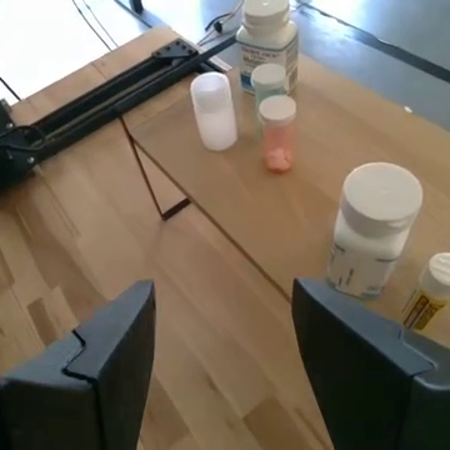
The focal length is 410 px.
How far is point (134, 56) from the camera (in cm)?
75.2
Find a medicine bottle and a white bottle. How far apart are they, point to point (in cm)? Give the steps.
Medicine bottle: at (276, 108), depth ≈ 29.5 cm
White bottle: at (268, 30), depth ≈ 34.1 cm
Offset across the image ≈ 7.9 cm
Depth offset = 34.1 − 29.5 = 4.6 cm
Distance = √(offset across the image² + depth offset²) = √(7.9² + 4.6²) = 9.1 cm
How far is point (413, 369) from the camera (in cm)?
6.1
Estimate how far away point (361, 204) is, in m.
0.211
